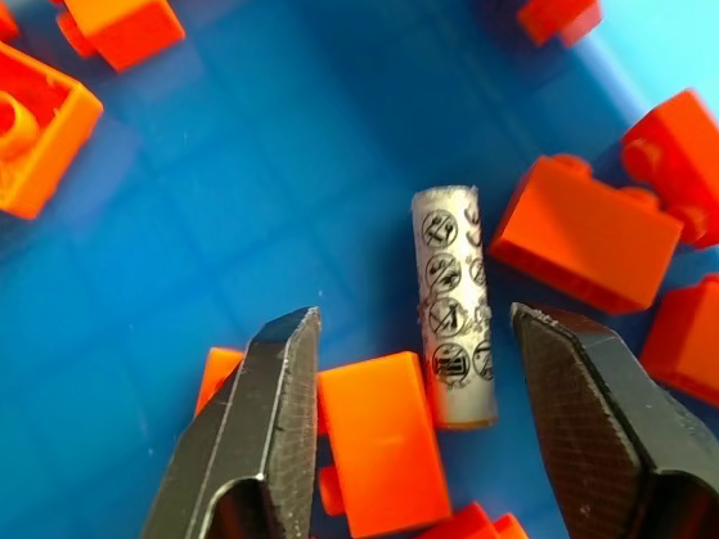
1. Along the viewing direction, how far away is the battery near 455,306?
4.0 inches.
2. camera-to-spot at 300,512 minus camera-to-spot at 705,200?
-1.1 inches.
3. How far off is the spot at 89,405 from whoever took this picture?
4.3 inches.
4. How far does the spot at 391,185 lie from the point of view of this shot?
4.6 inches.
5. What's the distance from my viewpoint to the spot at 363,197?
4.6 inches.
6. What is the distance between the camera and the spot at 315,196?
4.6 inches.
